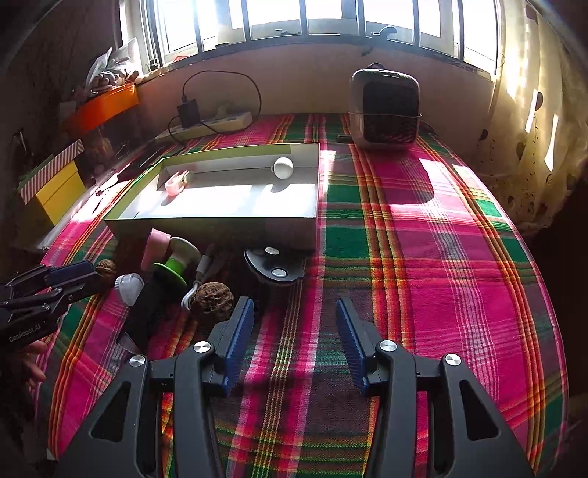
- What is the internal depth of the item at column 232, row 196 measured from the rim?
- 3.4 centimetres
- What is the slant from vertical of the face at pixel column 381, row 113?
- 7°
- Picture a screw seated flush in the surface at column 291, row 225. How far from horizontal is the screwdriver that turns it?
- 0°
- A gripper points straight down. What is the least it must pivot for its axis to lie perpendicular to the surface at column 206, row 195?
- 2°
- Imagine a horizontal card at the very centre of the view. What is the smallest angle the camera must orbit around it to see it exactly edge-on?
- 45°
